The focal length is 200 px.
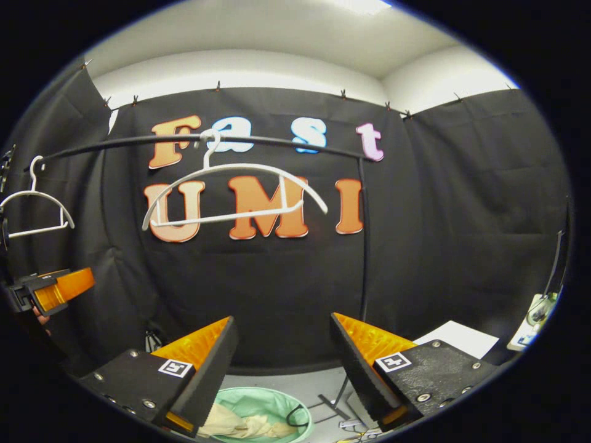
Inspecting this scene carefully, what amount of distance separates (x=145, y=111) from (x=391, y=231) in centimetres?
168.3

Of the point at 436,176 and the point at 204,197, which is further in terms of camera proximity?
the point at 436,176

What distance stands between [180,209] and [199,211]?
0.322 ft

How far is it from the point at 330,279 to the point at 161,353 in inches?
37.25

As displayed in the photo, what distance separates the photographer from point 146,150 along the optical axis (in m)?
0.748

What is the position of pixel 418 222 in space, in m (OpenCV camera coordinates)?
(0.827, 0.001, 1.134)

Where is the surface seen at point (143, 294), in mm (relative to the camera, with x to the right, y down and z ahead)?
(-753, 416, 698)

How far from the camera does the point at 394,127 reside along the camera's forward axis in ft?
3.835

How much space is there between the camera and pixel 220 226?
0.832 meters

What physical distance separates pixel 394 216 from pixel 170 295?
133.6 centimetres

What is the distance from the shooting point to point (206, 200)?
0.842m

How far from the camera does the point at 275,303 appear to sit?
0.885m

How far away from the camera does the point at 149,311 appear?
0.707m

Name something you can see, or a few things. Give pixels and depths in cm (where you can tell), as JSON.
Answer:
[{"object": "rail", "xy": [172, 138], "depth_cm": 29.4}, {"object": "green laundry hamper", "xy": [263, 410]}]

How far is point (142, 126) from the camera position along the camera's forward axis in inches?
28.34

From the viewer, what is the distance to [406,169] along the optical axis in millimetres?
1135

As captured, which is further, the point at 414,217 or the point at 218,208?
the point at 414,217
